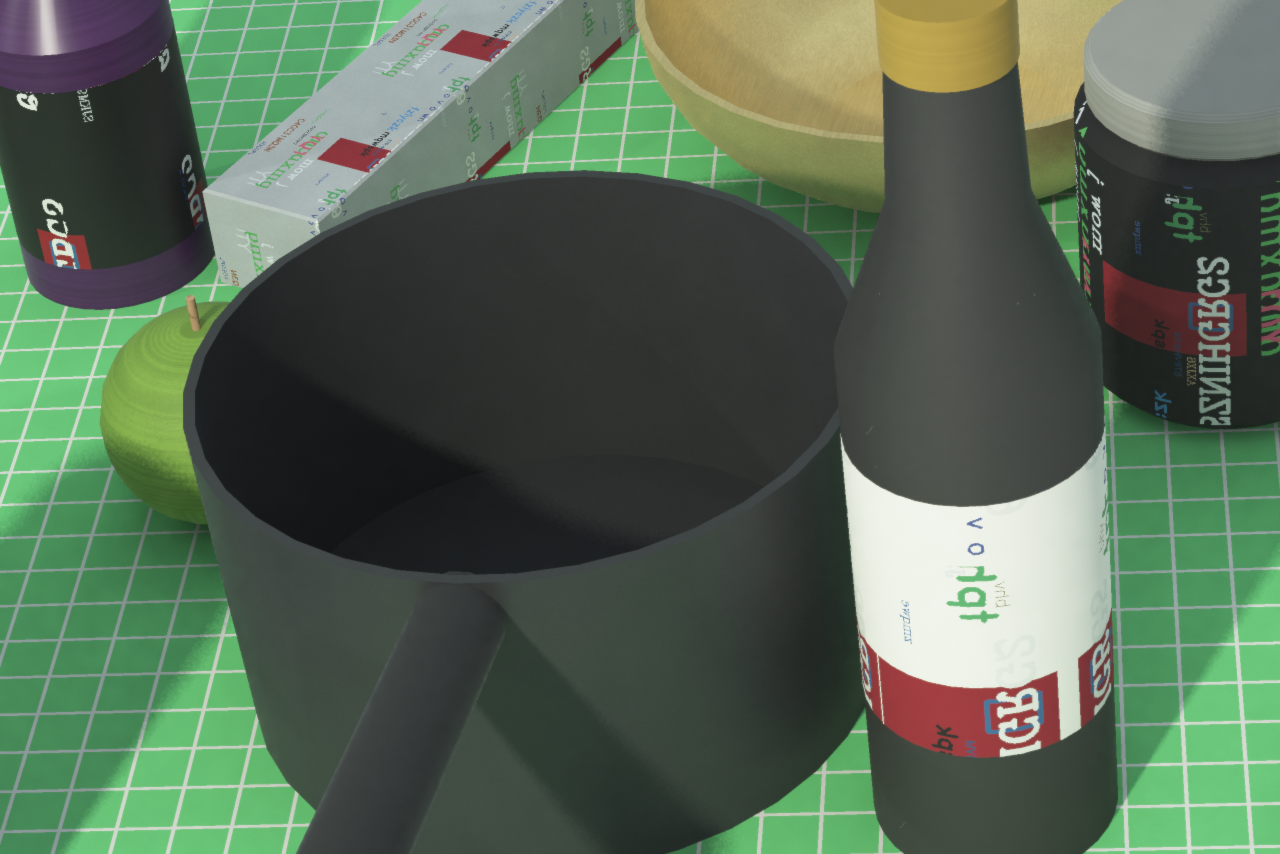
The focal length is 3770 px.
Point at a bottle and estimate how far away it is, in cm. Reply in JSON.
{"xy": [975, 466], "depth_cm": 82.8}
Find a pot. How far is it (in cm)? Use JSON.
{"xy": [529, 451], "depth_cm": 104.5}
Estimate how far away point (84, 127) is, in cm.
109.6
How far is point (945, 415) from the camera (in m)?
0.821
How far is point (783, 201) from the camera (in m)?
1.144
